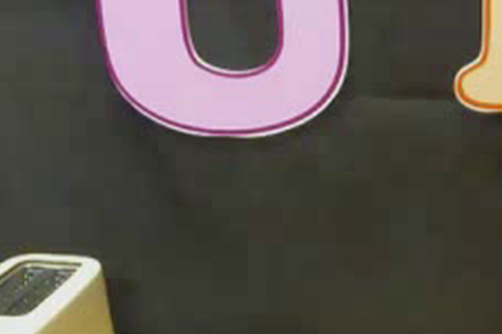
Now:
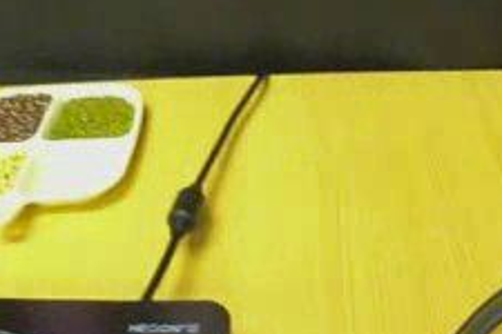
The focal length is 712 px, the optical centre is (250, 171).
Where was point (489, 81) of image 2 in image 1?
out of view
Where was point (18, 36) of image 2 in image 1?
[214, 328]
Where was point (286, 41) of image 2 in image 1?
out of view
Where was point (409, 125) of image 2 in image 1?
out of view
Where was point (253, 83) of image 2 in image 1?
out of view
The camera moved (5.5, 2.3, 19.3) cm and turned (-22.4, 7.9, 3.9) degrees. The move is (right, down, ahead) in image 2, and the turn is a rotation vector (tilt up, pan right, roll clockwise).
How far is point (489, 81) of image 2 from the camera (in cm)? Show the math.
Same point in image 1: out of view, so can't triangulate
Estimated depth ≈ 56.6 cm
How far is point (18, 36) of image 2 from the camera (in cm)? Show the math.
Same point in image 1: (214, 328)
Lens distortion: too large to triangulate
Estimated depth ≈ 57.2 cm
